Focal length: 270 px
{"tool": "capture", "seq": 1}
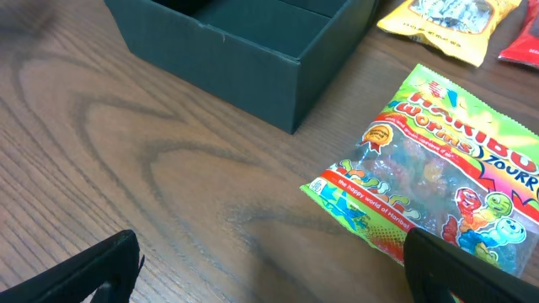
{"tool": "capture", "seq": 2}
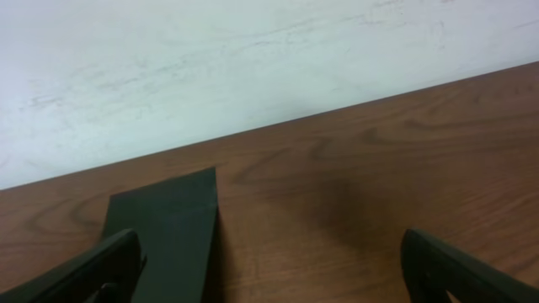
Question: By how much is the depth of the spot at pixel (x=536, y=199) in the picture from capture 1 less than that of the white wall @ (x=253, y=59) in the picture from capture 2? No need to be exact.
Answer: 10 inches

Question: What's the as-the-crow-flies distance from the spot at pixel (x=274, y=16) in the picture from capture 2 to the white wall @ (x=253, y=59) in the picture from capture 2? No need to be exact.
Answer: 3 inches

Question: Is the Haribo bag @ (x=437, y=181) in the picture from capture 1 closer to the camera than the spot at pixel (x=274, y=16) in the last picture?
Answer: yes

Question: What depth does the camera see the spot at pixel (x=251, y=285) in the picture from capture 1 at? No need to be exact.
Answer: 7 inches

